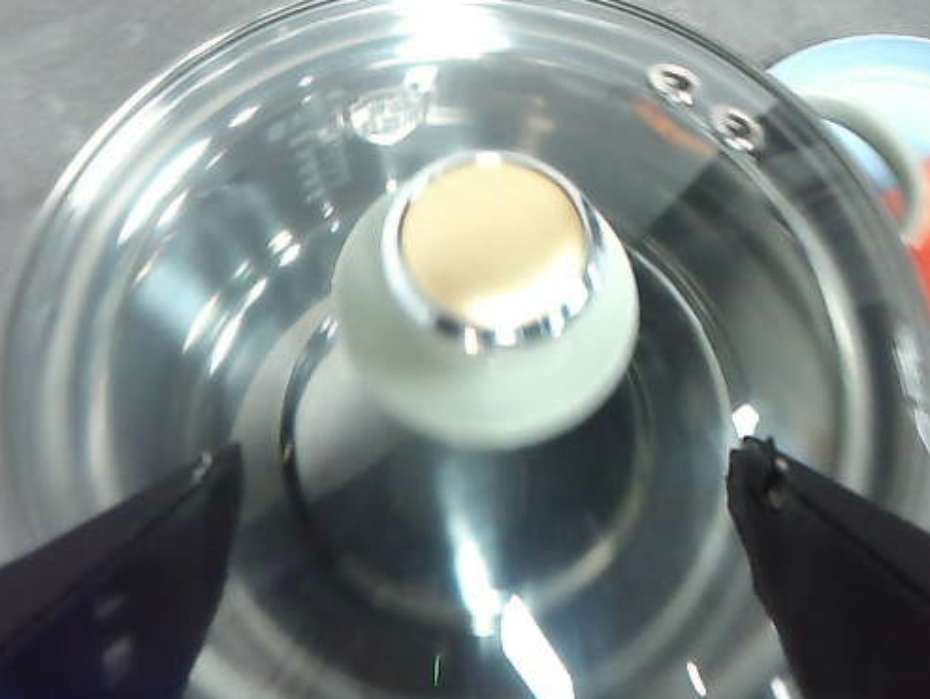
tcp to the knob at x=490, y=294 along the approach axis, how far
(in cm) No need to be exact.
Approx. 5 centimetres.

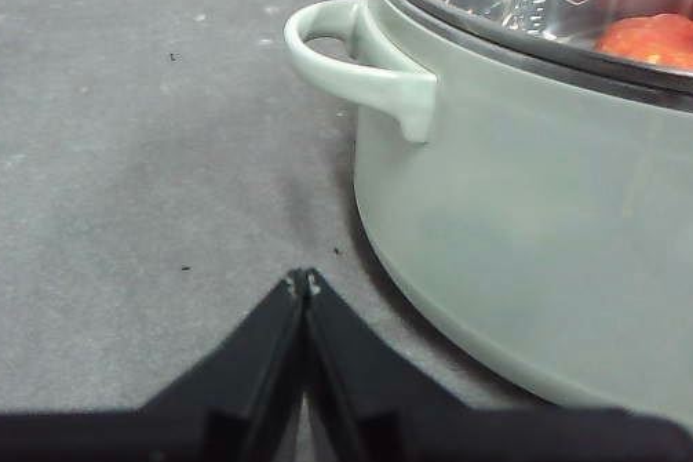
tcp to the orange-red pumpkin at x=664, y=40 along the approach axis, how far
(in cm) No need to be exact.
Approx. 14 centimetres.

